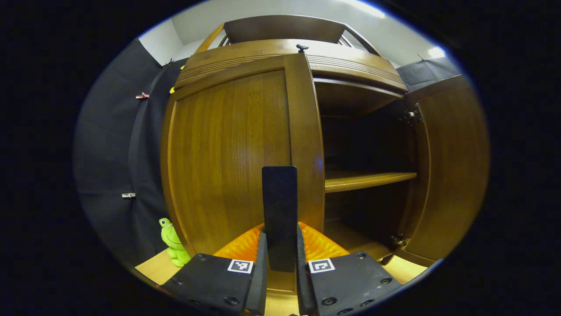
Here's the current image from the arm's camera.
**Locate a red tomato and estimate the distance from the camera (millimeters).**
not in this picture

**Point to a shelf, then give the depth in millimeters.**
x=368, y=180, 226 mm

